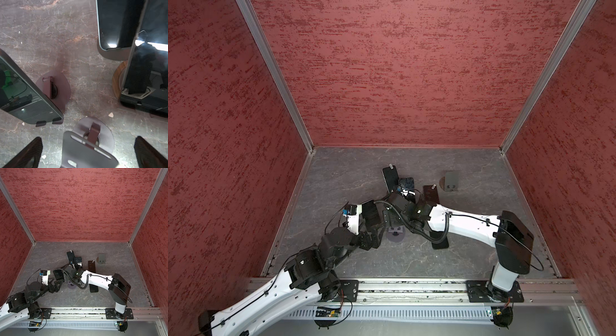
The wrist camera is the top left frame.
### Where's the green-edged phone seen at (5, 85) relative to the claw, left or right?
left

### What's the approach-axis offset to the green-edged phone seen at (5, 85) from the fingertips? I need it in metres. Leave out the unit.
0.036

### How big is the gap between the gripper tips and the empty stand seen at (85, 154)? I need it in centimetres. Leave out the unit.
1.8

